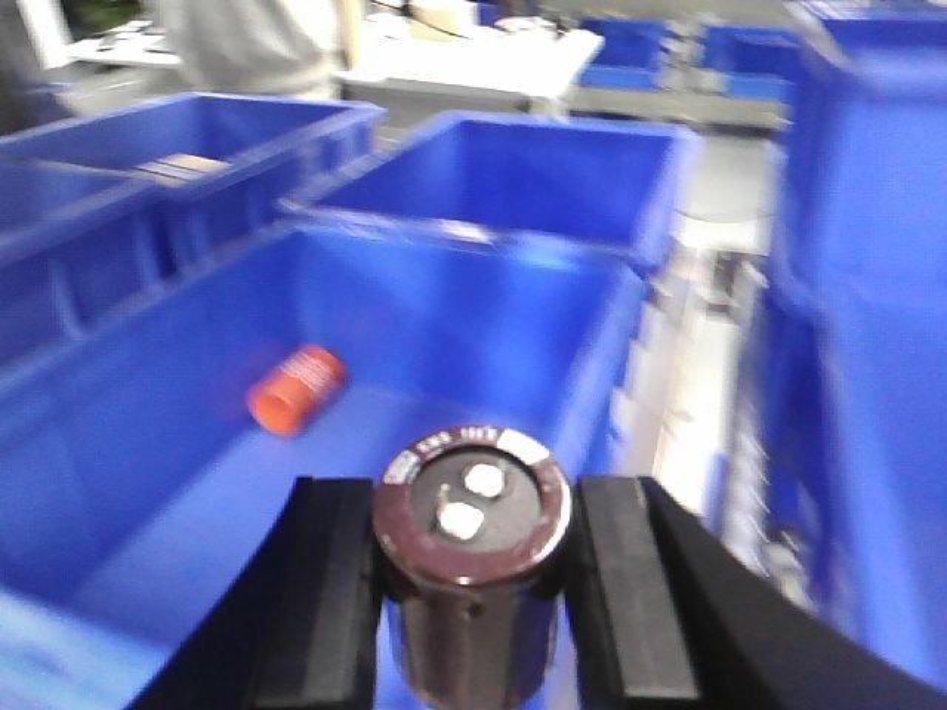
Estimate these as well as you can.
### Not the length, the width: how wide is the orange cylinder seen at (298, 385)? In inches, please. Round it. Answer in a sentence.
Edge to edge, the orange cylinder seen at (298, 385) spans 2 in.

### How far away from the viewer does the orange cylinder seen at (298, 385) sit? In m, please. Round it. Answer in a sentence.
From the viewpoint of this photo, the orange cylinder seen at (298, 385) is 0.63 m away.

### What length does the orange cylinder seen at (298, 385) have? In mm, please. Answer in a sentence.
Tip to tip, the orange cylinder seen at (298, 385) measures about 94 mm.

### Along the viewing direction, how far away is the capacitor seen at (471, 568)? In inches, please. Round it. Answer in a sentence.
Along the camera's viewing axis, the capacitor seen at (471, 568) is 4 in out.

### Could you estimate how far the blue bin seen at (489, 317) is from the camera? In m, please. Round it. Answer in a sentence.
The distance from the camera to the blue bin seen at (489, 317) is 0.63 m.

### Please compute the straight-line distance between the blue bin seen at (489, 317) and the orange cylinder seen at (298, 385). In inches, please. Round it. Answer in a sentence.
The estimated distance from the orange cylinder seen at (298, 385) to the blue bin seen at (489, 317) is 7 in.

